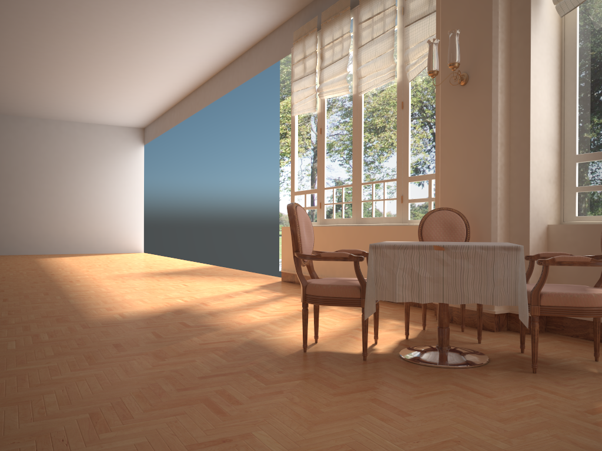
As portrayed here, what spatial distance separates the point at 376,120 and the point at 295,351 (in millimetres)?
3495

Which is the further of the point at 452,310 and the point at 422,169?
the point at 422,169

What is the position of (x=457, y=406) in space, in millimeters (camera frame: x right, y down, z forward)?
(668, 747, 2232)

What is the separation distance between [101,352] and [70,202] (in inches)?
545

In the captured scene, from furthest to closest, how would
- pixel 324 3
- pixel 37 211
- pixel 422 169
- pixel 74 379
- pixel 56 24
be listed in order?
pixel 37 211 → pixel 56 24 → pixel 324 3 → pixel 422 169 → pixel 74 379

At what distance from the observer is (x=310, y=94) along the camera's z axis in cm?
714

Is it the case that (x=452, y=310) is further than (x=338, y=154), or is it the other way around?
(x=338, y=154)

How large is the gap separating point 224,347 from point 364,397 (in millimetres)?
1237

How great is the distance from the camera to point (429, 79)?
17.0ft

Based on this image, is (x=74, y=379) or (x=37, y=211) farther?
(x=37, y=211)

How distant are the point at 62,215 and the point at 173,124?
4.83 m

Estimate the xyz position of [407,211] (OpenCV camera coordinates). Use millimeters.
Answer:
(1117, -217, 5457)

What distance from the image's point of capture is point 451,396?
2358 millimetres

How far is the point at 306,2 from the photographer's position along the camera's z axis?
24.4 feet

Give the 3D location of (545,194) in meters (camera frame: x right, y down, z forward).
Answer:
(1.81, -0.28, 3.85)

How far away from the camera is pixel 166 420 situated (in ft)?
6.71

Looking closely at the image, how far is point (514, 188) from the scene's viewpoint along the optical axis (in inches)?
153

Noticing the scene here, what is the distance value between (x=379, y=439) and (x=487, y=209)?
2505 mm

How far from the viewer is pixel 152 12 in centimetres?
780

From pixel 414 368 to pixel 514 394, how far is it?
1.88 feet

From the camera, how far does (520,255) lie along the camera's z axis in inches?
103

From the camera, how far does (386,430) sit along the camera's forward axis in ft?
6.43

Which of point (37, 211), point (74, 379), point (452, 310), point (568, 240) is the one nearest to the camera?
point (74, 379)
